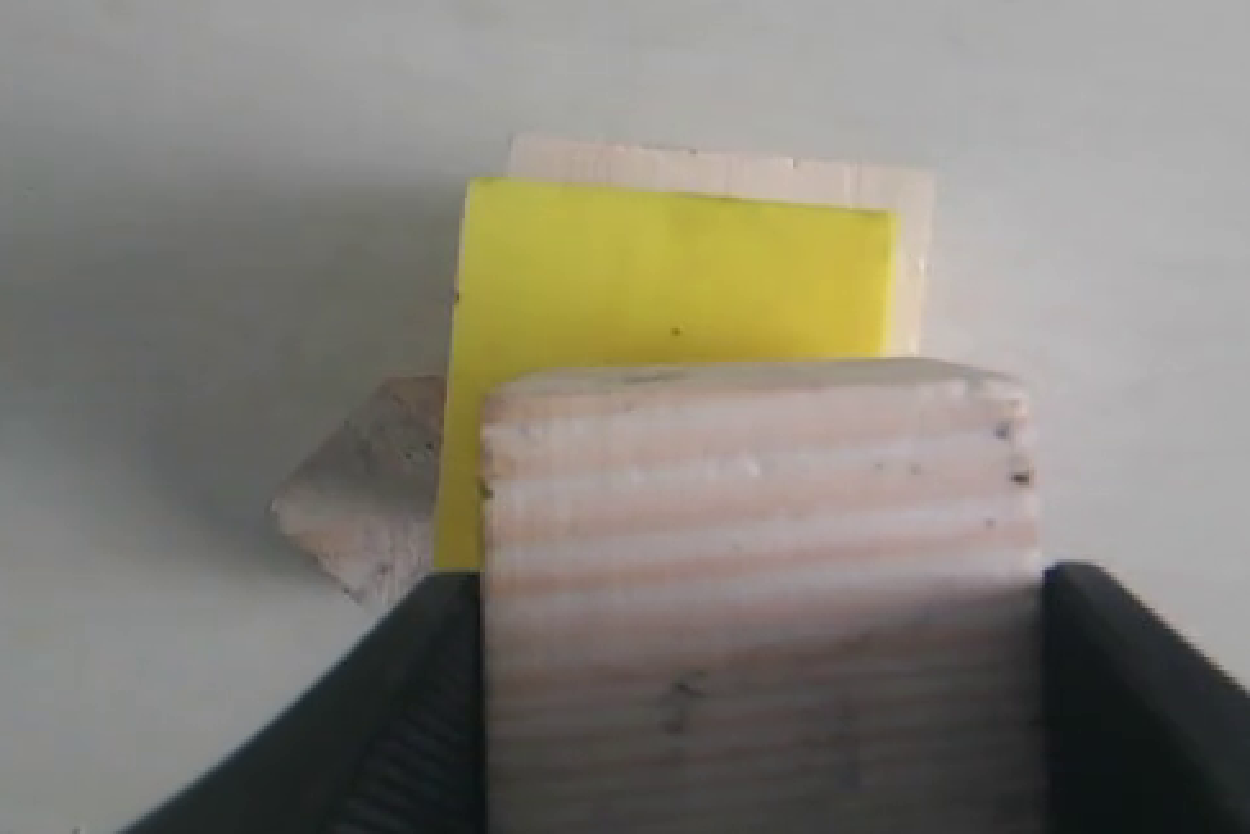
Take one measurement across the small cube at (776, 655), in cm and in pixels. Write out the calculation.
True span ≈ 4.7 cm
Edges: (486, 665), (1038, 647)
Span in the image = √((1038 - 486)² + (665 - 647)²) = 552 px
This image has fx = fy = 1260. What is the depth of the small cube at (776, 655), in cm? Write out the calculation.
Distance = focal length × true span / span in the image = 1260 × 4.7 / 552 = 10.7 cm
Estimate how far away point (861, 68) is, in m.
0.317
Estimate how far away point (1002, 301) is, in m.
0.313
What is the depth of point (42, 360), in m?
0.332
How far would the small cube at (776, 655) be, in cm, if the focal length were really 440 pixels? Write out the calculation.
Distance = focal length × true span / span in the image = 440 × 4.7 / 552 = 3.7 cm
